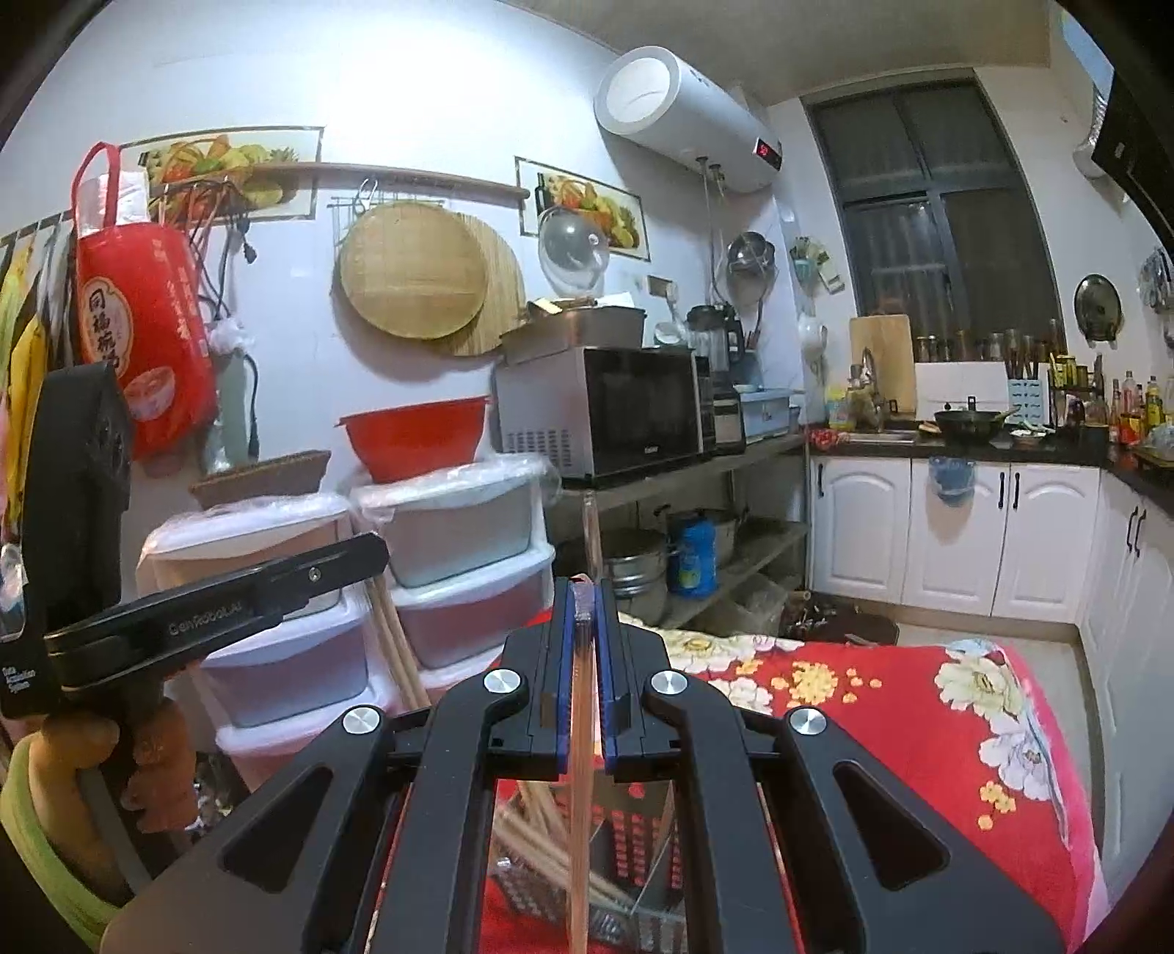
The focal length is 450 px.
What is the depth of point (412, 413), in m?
0.680
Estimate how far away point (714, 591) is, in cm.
117.9
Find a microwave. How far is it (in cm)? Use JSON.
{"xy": [605, 412], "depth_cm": 90.0}
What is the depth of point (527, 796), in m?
0.266
